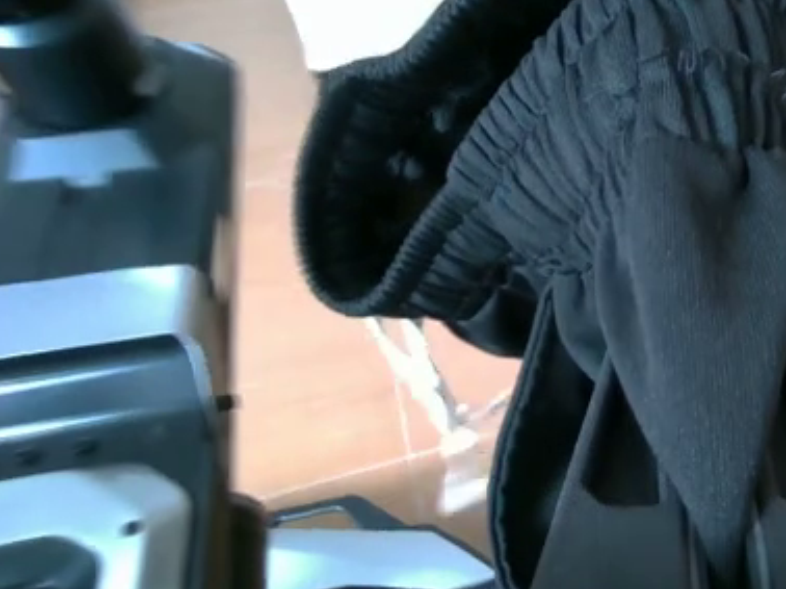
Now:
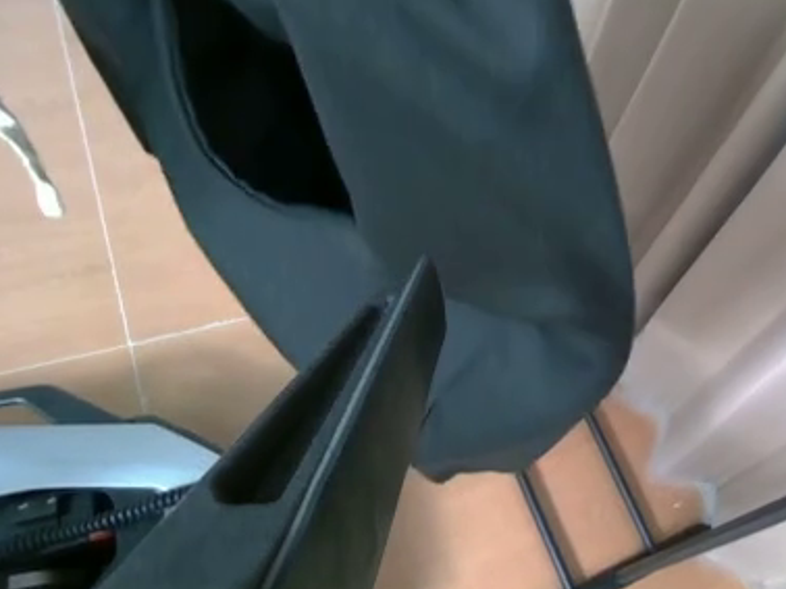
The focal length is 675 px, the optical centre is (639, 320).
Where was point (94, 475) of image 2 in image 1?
[389, 576]
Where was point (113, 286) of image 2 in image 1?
[399, 406]
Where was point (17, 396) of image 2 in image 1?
[336, 504]
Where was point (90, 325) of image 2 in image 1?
[382, 440]
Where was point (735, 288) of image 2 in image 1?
out of view
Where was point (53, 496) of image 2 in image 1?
out of view
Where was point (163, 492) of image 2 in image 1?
out of view
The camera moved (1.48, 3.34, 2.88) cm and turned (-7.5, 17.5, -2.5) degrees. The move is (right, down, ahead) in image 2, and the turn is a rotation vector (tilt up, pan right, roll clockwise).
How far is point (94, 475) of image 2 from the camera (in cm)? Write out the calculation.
Match in image 1: (389, 576)
Lens distortion: too large to triangulate
Depth ≈ 76.3 cm
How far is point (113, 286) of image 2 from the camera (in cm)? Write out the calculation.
Match in image 1: (399, 406)
Lens distortion: too large to triangulate
Depth ≈ 109.2 cm
